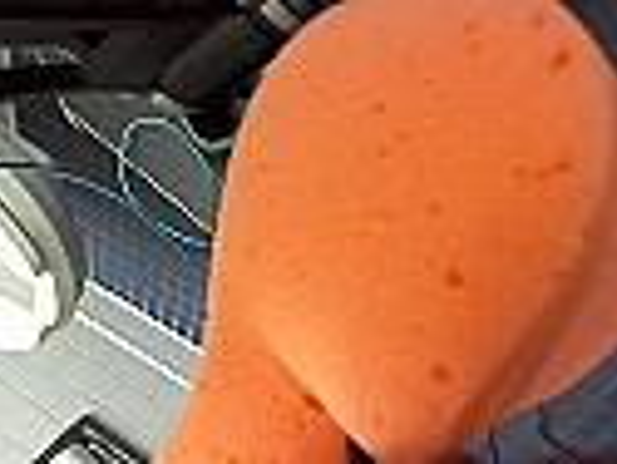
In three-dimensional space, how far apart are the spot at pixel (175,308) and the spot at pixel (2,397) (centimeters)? Around 48.0 centimeters
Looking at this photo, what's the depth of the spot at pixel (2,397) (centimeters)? Around 112.4 centimeters
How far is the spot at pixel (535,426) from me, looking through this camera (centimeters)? Around 77.9 centimeters
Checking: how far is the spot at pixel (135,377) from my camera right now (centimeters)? Around 121.8 centimeters
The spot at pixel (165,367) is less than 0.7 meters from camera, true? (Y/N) N
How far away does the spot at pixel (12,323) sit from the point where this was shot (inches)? Around 29.2 inches
